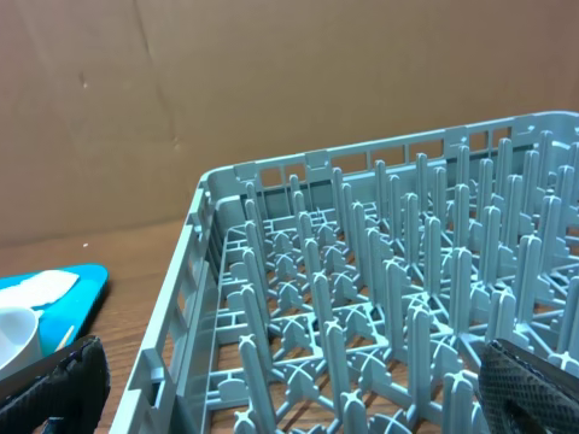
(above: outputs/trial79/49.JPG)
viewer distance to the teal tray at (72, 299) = 46.1 centimetres
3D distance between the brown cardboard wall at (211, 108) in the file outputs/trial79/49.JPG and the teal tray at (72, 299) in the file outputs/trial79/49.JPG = 31.3 centimetres
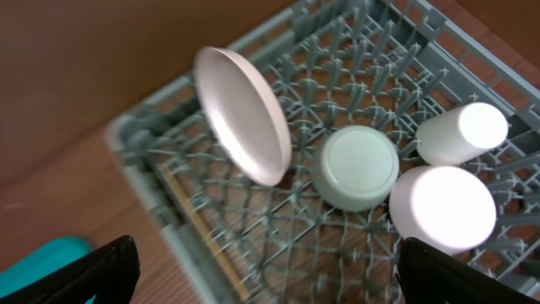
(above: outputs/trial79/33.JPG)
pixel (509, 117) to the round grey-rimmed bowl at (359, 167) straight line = 24.7 centimetres
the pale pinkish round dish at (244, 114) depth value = 35.2 centimetres
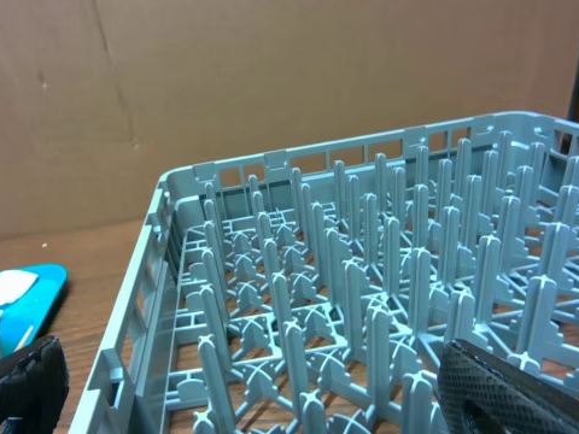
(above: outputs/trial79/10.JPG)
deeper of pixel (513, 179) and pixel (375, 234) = pixel (513, 179)
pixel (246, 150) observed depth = 60.5 centimetres
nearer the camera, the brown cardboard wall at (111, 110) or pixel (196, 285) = pixel (196, 285)
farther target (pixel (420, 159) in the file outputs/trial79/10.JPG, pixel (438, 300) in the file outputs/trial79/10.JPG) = pixel (420, 159) in the file outputs/trial79/10.JPG
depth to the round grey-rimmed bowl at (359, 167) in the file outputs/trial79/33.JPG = 34.2 centimetres
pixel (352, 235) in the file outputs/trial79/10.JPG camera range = 46.9 centimetres
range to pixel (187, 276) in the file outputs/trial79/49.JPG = 32.6 centimetres
